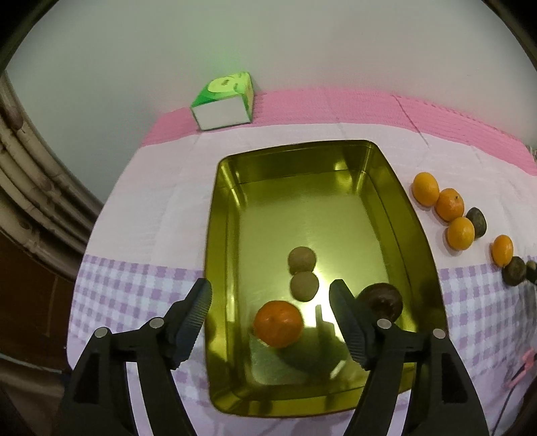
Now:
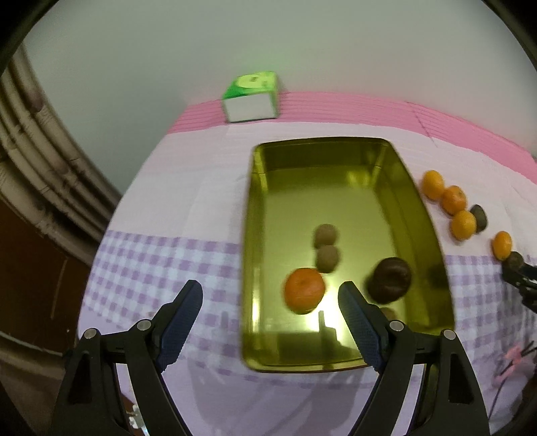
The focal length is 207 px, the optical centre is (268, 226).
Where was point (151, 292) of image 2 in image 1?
[127, 322]
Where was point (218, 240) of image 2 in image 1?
[187, 267]
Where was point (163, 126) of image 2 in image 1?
[139, 138]
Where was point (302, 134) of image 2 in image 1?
[277, 139]
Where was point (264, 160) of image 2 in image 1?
[232, 174]
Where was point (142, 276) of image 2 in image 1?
[118, 304]
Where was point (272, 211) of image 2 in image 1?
[243, 232]
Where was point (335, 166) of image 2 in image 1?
[314, 174]
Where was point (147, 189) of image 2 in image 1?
[119, 210]
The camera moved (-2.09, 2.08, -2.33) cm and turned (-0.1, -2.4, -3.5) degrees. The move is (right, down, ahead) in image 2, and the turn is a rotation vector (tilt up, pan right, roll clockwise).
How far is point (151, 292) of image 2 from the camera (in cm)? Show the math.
Match in image 1: (127, 322)
Lens distortion: too large to triangulate
Estimated depth: about 20.2 cm
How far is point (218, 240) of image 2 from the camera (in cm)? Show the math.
Match in image 1: (187, 267)
Lens distortion: too large to triangulate
Estimated depth: about 22.3 cm
